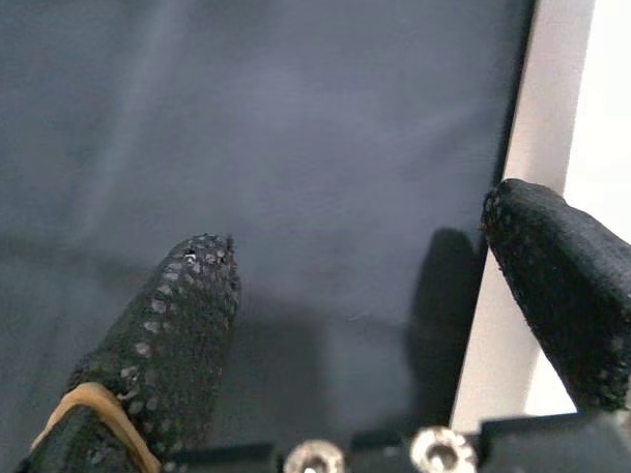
estimated depth of the point at (542, 12) ... 12.7cm
the point at (567, 166) z distance from camera ... 10.0cm
more distant of the point at (143, 375) / the point at (0, 215) ... The point at (0, 215)
greater camera distance (the point at (558, 346), the point at (574, 160)) ... The point at (574, 160)
range the point at (542, 12) to the point at (558, 346) ... 10.8cm
the point at (128, 357) camera range ... 6.2cm
line length the point at (567, 166) to the point at (128, 357) ... 10.2cm
range the point at (574, 160) to the point at (143, 375) ... 10.3cm
